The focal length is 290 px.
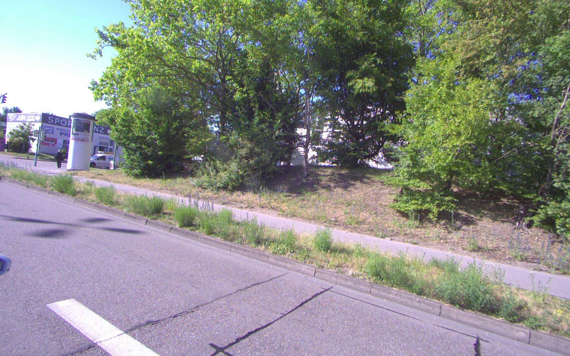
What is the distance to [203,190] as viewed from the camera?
47.4 feet

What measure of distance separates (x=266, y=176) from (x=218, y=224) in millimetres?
7449

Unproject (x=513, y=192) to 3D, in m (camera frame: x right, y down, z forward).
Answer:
(6.62, 0.17, 8.54)

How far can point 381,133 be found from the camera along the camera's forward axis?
13.8 metres

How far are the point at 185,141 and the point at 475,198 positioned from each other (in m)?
15.3

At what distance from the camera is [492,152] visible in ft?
29.3

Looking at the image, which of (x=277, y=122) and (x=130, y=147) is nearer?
(x=277, y=122)

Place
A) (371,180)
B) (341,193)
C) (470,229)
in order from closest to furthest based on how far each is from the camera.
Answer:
(470,229) → (341,193) → (371,180)

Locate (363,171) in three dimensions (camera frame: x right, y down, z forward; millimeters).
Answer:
(3836, -694, 14574)

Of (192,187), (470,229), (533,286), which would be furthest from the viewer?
(192,187)

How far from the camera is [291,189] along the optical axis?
1343cm

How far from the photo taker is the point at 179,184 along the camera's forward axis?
15468 millimetres

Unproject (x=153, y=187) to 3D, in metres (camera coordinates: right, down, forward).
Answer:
(-6.83, 0.05, 15.11)

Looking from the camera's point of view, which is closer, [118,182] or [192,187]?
[192,187]

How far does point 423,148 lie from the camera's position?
1037 cm

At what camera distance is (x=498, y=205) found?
10.0 meters

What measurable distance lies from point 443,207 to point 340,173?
538 centimetres

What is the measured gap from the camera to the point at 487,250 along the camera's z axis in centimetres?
780

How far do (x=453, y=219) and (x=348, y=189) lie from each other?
4.45 metres

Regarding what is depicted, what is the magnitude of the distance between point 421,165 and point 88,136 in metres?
22.1

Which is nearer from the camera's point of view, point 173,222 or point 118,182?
point 173,222

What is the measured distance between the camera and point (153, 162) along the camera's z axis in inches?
672

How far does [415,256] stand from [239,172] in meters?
9.48
